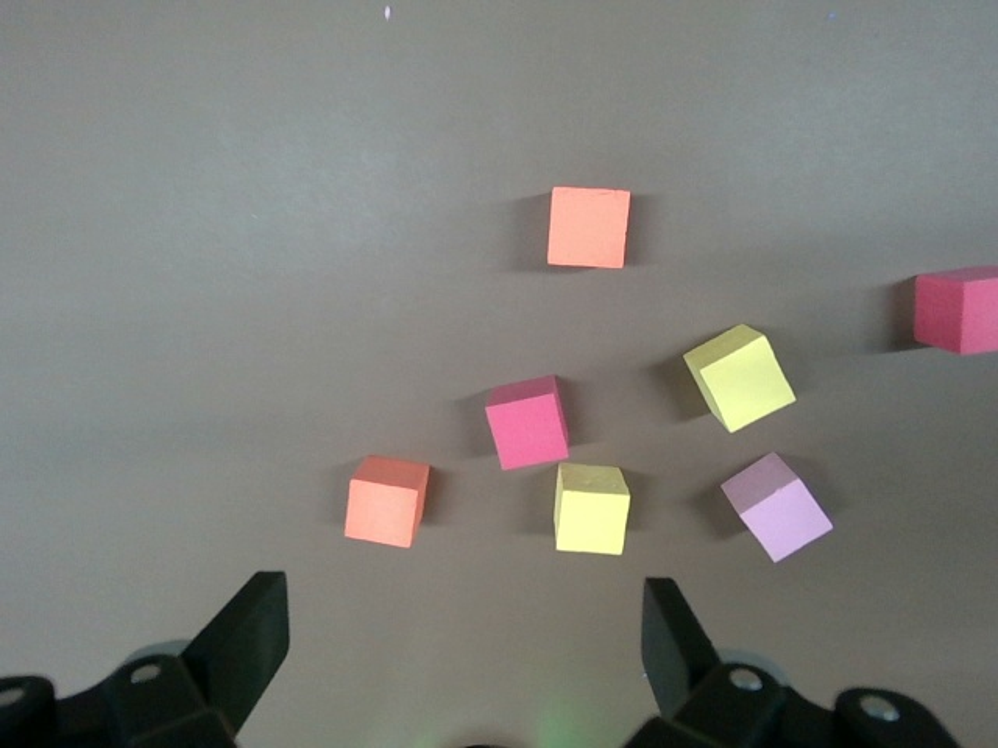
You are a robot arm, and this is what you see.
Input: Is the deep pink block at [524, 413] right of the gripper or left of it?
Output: Right.
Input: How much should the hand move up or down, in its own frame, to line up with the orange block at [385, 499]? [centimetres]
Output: Down by 7.9 cm.
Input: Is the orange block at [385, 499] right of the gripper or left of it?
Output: Left.
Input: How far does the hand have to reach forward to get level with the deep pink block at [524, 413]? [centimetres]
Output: 35.3 cm.
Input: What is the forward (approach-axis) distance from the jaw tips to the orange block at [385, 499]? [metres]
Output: 0.377 m.
